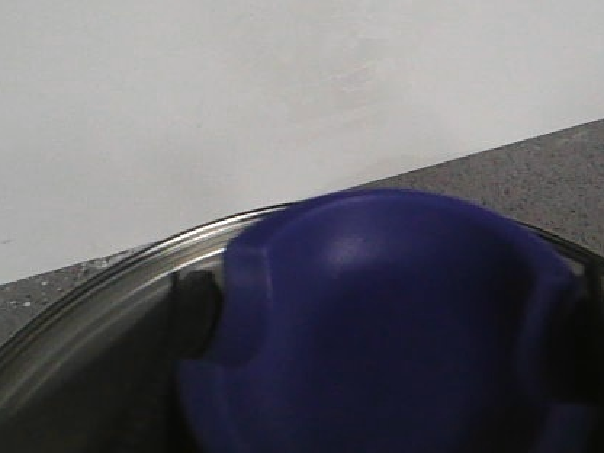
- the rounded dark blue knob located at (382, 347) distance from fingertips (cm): 0.4
